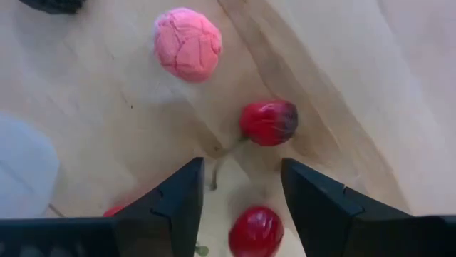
Across the image, toward the stemmed berry at pixel (268, 121), which way does the pink lumpy fruit at pixel (189, 53) need to go? Left or right?
[A] left [B] right
[B] right
Should the gripper be moved down or up in the picture so that it moves away from the stemmed berry at pixel (268, 121)?
[A] up [B] down
[B] down
With respect to the picture, does the stemmed berry at pixel (268, 121) head down or up to reach the small red berry at pixel (256, 232)?
[A] down [B] up
[A] down
Image-space vertical direction needed to move the pink lumpy fruit at pixel (189, 53) onto the small red berry at pixel (256, 232): up or down?
[A] down [B] up
[A] down
